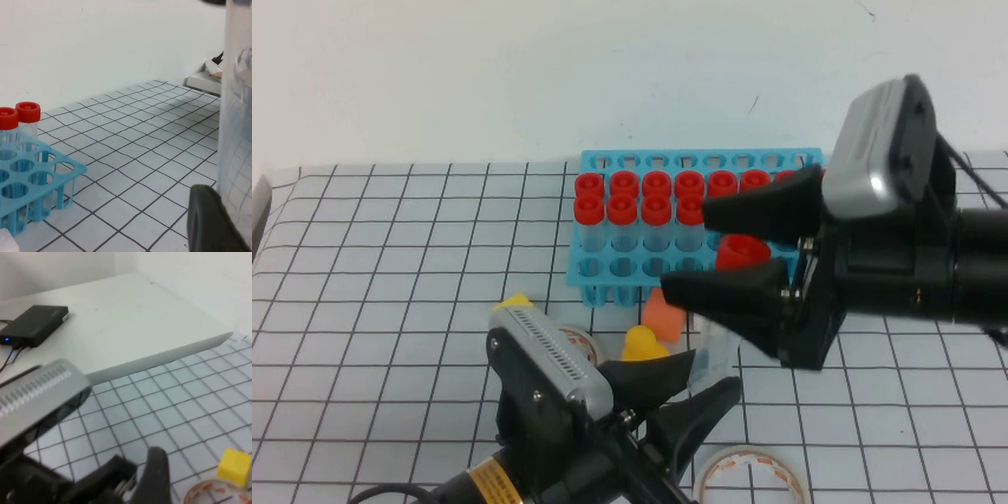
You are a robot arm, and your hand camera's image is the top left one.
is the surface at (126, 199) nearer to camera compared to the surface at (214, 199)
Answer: nope
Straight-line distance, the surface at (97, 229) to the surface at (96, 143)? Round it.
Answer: Somewhere around 23 centimeters.
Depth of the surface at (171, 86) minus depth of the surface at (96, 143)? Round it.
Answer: Just about 48 centimeters.
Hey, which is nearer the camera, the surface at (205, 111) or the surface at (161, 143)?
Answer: the surface at (161, 143)
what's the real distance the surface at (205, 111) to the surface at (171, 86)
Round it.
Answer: About 23 centimeters apart.
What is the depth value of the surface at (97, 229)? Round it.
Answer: I'd estimate 36 centimeters.
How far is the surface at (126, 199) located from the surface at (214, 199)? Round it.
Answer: About 34 centimeters.
